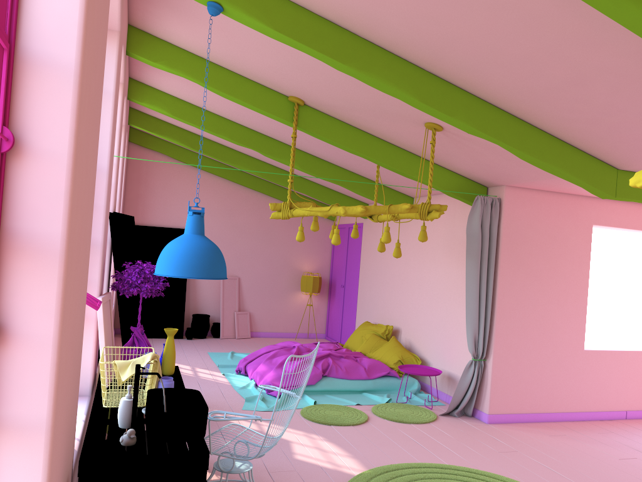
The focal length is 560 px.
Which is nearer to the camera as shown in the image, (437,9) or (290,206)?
(437,9)

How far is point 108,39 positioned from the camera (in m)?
4.27

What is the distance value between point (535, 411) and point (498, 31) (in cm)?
509

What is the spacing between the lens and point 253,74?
5948 mm

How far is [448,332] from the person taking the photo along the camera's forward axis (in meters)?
7.79

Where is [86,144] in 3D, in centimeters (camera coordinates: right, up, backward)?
(-93, 41, -220)

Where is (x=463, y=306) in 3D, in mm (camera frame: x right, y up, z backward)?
(1916, -798, -7503)

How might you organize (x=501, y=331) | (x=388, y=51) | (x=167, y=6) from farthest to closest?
(x=501, y=331), (x=167, y=6), (x=388, y=51)

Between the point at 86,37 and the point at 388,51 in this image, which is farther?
the point at 388,51

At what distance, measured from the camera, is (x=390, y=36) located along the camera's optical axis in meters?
4.21

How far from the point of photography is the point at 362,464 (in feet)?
17.0

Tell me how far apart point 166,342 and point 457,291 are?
436 centimetres

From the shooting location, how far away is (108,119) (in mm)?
4279

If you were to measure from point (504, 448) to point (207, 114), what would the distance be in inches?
227

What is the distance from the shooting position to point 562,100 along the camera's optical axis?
14.2ft

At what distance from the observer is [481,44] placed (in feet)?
12.8

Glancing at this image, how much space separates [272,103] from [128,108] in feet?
11.5

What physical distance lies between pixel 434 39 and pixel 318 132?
2.51 meters

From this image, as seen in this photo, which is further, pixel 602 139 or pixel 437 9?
pixel 602 139

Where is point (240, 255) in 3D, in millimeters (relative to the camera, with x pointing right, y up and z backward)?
(-1720, -164, -11867)

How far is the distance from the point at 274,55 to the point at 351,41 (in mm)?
1177

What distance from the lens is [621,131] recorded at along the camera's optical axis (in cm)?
449

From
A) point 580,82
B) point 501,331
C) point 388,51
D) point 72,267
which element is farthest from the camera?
point 501,331
